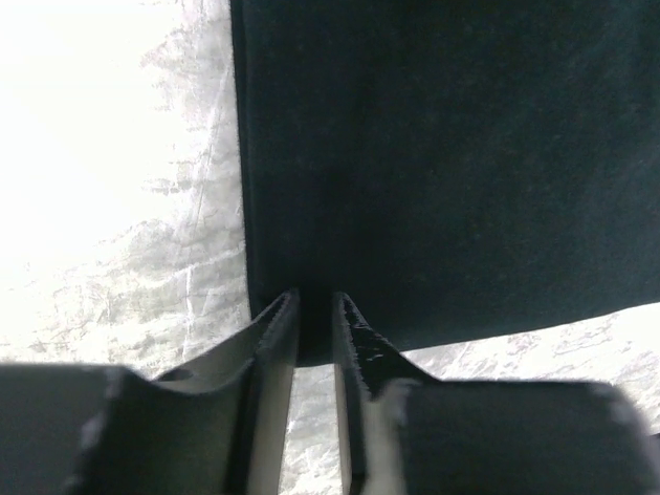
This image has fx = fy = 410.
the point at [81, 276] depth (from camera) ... 127 millimeters
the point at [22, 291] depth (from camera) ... 124 millimeters
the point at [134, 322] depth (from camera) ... 140 millimeters
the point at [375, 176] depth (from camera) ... 139 millimeters
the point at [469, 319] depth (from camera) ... 183 millimeters
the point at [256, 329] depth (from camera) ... 104 millimeters
